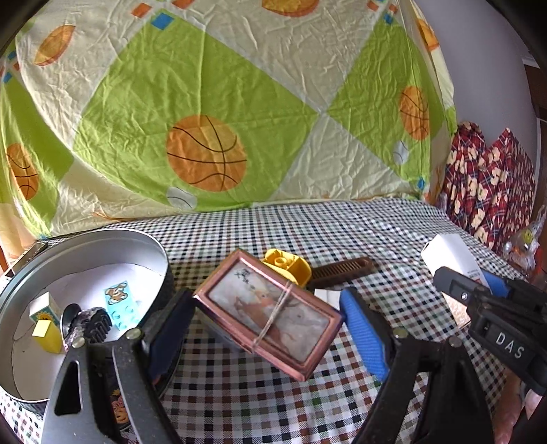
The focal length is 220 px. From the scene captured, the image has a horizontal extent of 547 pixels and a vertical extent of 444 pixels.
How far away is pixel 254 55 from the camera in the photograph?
0.319 metres

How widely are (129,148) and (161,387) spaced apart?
1.310 feet

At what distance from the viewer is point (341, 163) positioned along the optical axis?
46.2 cm

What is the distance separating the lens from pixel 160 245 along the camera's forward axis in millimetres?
202

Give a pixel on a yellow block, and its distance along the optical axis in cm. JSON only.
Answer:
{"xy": [288, 268], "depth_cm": 21.4}

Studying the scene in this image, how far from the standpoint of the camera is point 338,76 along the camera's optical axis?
1.225 ft

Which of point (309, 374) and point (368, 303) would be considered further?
point (368, 303)

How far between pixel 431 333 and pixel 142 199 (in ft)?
1.782

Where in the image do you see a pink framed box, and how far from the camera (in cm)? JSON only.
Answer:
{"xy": [267, 313], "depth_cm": 9.8}

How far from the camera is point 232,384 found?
13.2cm

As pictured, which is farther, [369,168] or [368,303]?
[369,168]

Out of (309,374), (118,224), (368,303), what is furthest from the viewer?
(118,224)

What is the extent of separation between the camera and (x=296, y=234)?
1.208ft

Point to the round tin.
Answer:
[80, 238]

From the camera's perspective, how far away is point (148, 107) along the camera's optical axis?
30.6cm

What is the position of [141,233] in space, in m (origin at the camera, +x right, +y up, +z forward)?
(-0.163, -0.013, 0.228)

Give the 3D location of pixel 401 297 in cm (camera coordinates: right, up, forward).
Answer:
(15.8, -9.0, 21.7)

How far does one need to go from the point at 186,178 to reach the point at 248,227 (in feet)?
0.522

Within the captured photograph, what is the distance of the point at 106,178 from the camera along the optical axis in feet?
1.139

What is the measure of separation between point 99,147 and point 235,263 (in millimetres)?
423
